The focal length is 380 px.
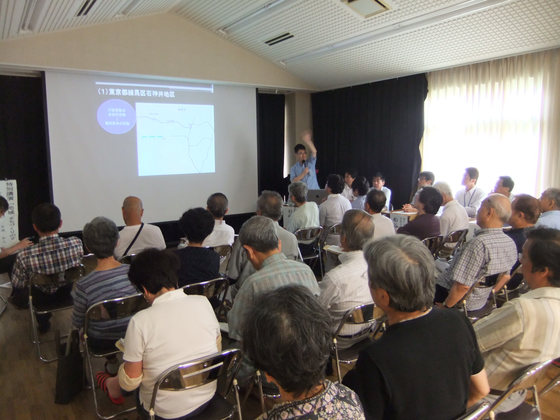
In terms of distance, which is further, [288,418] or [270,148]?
[270,148]

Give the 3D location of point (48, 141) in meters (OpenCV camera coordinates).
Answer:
(-2.95, -0.88, 4.87)

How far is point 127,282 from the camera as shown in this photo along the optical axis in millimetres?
2246

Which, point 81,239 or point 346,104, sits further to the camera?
point 346,104

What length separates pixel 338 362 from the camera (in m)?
2.01

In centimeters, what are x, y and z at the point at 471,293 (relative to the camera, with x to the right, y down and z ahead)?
(127, 55, 253)

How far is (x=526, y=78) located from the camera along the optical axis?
4.88m

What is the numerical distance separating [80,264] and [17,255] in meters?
0.45

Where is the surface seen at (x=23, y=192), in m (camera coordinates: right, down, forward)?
(-3.53, -0.24, 5.25)

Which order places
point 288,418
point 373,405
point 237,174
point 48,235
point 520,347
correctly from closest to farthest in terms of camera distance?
point 288,418 → point 373,405 → point 520,347 → point 48,235 → point 237,174

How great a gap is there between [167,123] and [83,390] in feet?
13.3

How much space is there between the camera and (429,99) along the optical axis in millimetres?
5918

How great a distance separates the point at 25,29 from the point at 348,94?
4937mm

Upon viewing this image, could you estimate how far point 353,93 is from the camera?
22.7 feet

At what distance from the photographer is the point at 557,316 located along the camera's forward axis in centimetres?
142

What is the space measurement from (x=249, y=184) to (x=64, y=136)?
2933mm

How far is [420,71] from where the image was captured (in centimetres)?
579

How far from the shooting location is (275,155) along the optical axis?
763cm

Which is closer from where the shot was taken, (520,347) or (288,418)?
(288,418)

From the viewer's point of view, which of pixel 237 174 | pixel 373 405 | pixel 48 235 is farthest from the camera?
pixel 237 174

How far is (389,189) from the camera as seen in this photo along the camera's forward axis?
6492 millimetres

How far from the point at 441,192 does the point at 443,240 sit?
0.74 m

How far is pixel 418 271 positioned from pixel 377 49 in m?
4.75
